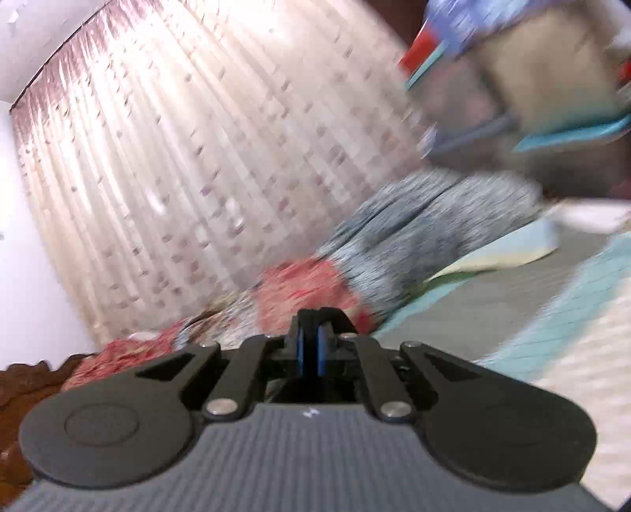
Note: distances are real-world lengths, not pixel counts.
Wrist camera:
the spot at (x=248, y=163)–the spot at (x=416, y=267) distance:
894 mm
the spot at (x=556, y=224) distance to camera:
425 mm
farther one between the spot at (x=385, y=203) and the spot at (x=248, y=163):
the spot at (x=248, y=163)
